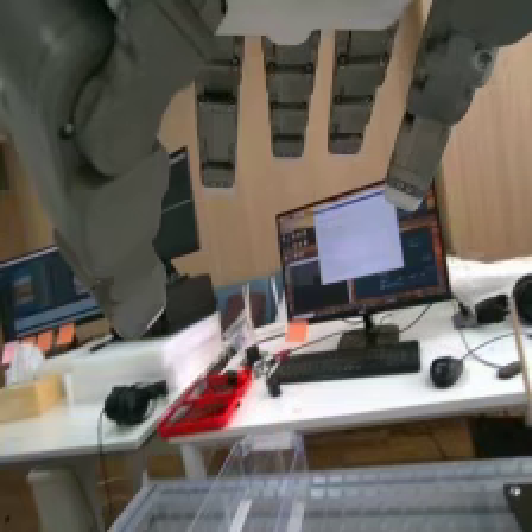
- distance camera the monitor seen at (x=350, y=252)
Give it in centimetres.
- 111.2 cm or so.
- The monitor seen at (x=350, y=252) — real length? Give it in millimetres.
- Estimated 523 mm.
